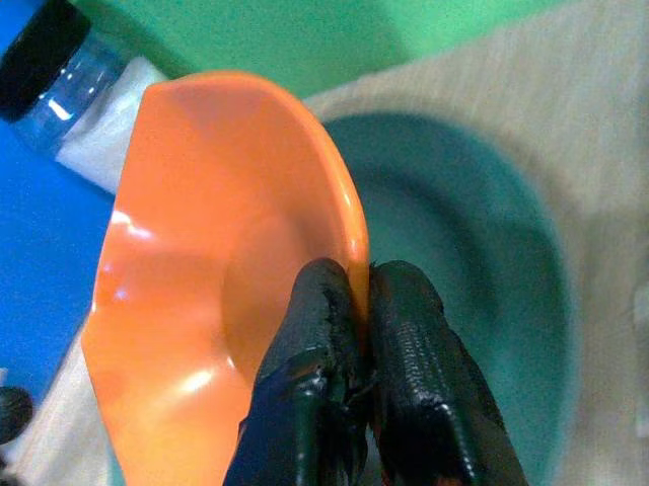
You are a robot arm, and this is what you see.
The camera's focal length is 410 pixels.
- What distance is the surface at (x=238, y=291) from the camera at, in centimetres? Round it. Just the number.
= 19
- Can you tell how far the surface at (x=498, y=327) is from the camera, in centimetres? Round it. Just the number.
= 14
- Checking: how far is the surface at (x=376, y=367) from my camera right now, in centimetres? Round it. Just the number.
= 7
